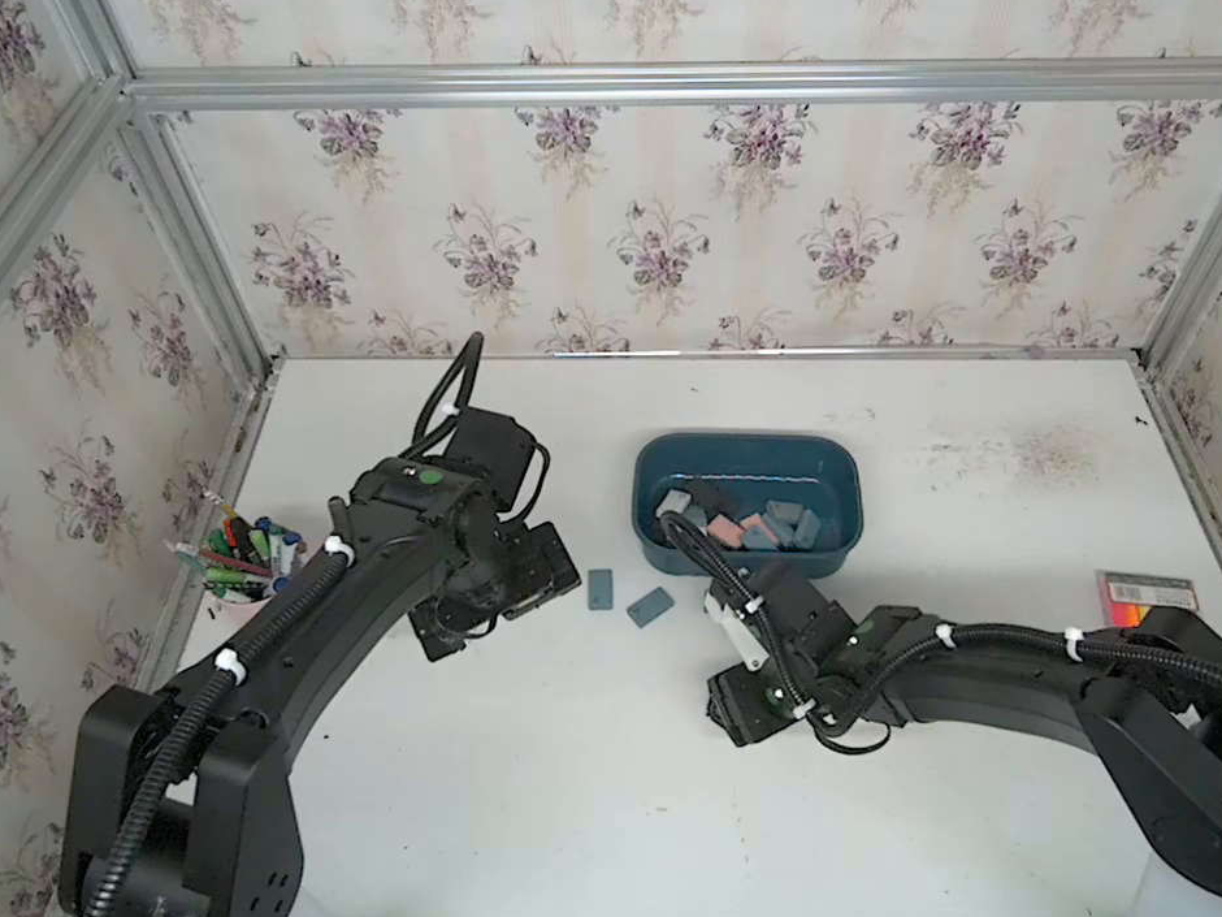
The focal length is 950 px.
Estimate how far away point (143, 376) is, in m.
1.022
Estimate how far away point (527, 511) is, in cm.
74.3
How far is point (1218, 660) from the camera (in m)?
0.508
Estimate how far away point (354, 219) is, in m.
1.097
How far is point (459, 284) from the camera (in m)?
1.174
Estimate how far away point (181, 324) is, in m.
1.097
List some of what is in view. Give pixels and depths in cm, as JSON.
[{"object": "coloured pens in cup", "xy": [234, 553], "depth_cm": 89.8}]
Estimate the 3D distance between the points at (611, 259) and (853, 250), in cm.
29.5
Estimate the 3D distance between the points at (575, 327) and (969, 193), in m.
0.506
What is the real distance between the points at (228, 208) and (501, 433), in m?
0.605
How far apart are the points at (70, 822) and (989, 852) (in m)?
0.712
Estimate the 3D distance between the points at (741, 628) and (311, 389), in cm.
71.8
